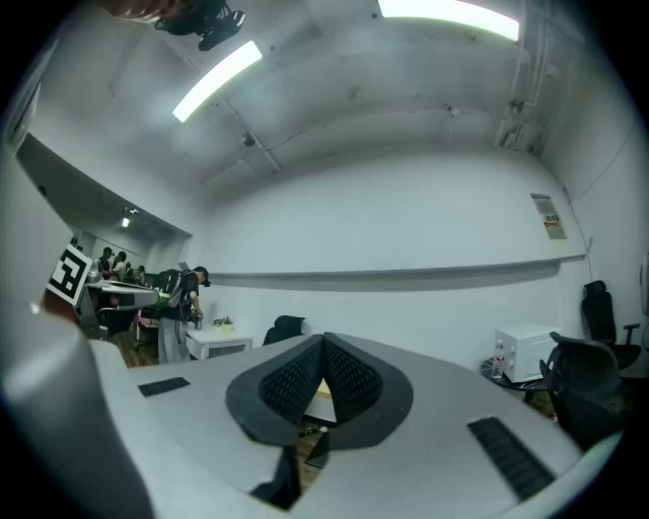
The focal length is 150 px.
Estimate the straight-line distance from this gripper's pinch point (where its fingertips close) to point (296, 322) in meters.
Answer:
1.35

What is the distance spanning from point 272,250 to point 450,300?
1.82 meters

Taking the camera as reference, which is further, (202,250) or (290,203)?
(202,250)

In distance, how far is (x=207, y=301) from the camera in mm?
2064

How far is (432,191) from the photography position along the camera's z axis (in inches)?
49.70

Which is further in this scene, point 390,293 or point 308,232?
point 308,232

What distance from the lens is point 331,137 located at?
170.6cm

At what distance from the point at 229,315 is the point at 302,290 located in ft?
3.81

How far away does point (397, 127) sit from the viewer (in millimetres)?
1445

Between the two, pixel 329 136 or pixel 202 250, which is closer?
pixel 329 136

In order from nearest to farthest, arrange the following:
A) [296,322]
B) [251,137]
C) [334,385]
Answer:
[334,385], [296,322], [251,137]

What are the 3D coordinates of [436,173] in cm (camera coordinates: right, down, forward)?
(119.8, -91.0, 130.6)

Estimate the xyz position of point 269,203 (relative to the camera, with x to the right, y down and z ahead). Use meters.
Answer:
(-0.777, -0.776, 2.007)

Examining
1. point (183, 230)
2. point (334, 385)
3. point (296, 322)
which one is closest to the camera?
point (334, 385)

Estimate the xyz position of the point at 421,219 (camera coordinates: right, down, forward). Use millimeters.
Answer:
(862, -350, 1216)

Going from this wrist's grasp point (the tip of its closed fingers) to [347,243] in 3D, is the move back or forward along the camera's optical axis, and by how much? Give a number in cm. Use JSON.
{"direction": "forward", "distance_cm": 127.4}

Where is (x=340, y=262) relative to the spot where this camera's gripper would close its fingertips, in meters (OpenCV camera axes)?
(0.143, -0.022, 1.236)

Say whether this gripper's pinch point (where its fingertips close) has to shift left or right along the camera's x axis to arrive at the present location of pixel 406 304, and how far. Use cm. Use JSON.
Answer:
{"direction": "right", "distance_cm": 69.4}

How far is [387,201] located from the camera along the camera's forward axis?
139.2cm

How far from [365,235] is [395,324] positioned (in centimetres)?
81.7

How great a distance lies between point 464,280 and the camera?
1052mm

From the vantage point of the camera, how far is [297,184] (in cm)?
193.7

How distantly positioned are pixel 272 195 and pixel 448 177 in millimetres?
2217

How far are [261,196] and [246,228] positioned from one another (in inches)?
22.58

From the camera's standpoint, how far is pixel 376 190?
1479 mm

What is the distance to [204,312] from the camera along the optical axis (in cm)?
201.5

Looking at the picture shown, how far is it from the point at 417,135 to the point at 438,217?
1.28 meters
